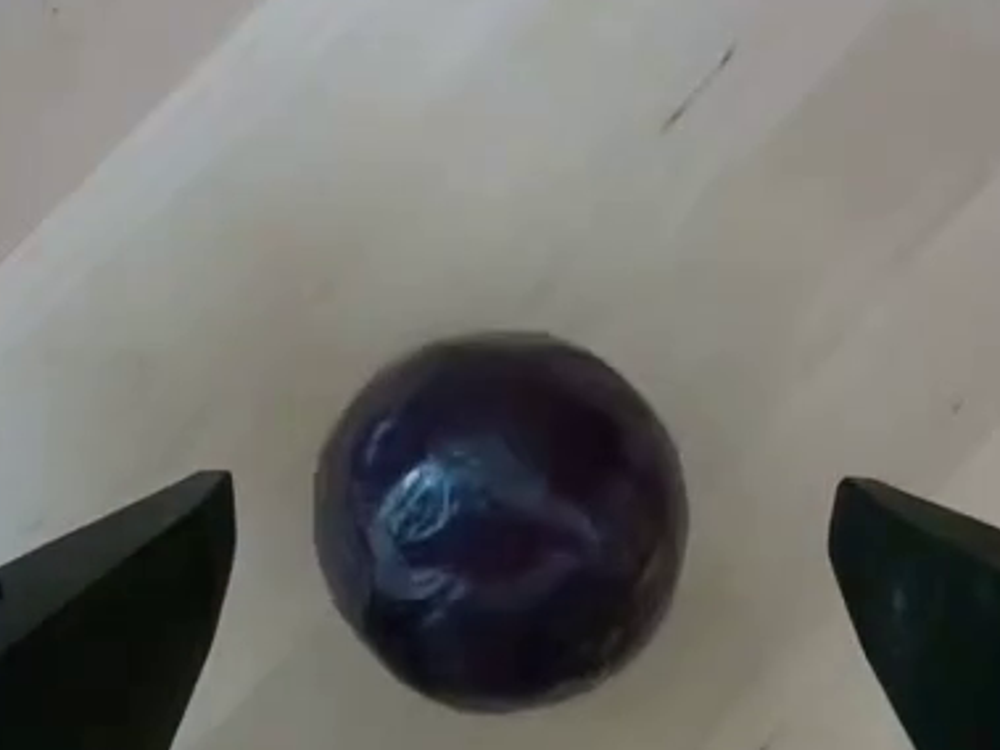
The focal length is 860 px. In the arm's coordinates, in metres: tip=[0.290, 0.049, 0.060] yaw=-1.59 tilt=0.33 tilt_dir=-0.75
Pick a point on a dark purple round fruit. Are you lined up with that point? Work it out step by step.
Dark purple round fruit: pixel (502, 492)
Spot straight below the gripper: (464, 477)
Error right in the image ≈ 0.006 m
Error up in the image ≈ -0.003 m
Image right, in the arm's axes = (cos(yaw), sin(yaw)) = (cos(-1.59), sin(-1.59)) = (-0.019, -1.000)
Image up, in the arm's axes = (-sin(yaw), cos(yaw)) = (1.000, -0.019)
Move = error right × image right + error up × image up = 0.006 × (-0.019, -1.000) + (-0.003) × (1.000, -0.019) = (-0.003, -0.006) m
Target = tip + move = (0.290, 0.049) + (-0.003, -0.006) = (0.287, 0.043) m
Length of the move = √((-0.003)² + (-0.006)²) = 0.007 m
Lined up (within 0.02 m)? 0.007 < 0.02, so yes
